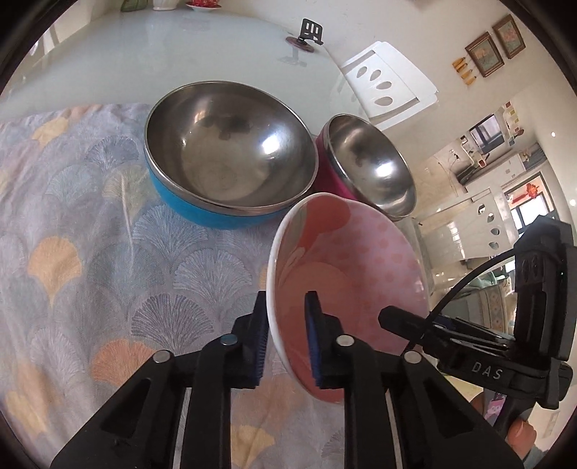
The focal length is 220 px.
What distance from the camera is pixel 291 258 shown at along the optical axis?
0.154 m

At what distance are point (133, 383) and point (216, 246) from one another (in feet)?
0.385

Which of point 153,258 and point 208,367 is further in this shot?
point 153,258

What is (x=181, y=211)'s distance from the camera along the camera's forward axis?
0.121m

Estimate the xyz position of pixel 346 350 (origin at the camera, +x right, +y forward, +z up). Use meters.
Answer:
(0.022, 0.071, -0.040)

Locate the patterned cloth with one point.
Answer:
(90, 252)

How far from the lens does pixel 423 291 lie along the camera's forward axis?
0.155m

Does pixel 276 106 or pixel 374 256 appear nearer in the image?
pixel 276 106

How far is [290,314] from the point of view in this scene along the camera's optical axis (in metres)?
0.163

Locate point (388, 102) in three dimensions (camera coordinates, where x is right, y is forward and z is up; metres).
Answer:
(0.264, 0.444, 0.355)

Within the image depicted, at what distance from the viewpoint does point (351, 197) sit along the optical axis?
17.1 cm

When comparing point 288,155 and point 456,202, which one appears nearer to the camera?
point 288,155

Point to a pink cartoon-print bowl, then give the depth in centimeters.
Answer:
(346, 274), 19.7 centimeters

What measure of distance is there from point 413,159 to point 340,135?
4.695 ft

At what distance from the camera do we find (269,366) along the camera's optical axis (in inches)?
5.63

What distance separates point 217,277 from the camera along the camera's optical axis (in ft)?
0.493

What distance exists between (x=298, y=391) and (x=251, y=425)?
4.6 centimetres

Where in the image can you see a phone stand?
(307, 32)

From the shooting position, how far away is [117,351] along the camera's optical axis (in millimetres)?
99

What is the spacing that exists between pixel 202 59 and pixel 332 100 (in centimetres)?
24.7

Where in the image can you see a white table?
(144, 54)
